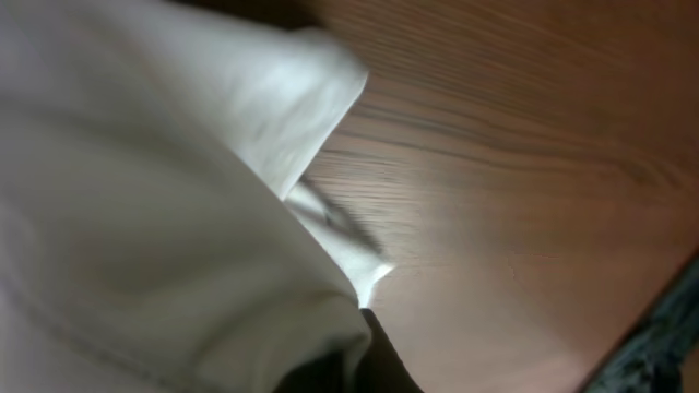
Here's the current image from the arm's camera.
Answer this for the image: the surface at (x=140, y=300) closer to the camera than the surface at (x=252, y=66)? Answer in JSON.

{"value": false}

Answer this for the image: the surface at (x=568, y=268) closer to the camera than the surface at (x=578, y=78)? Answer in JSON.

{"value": false}

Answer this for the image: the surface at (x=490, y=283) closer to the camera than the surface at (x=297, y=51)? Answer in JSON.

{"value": false}

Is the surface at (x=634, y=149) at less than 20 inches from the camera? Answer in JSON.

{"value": true}

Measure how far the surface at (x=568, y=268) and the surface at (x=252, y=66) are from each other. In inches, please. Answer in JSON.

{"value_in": 11.4}

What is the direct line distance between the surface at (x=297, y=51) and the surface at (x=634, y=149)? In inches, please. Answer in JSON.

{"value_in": 9.7}

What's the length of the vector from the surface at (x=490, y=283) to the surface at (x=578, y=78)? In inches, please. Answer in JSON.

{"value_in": 5.7}

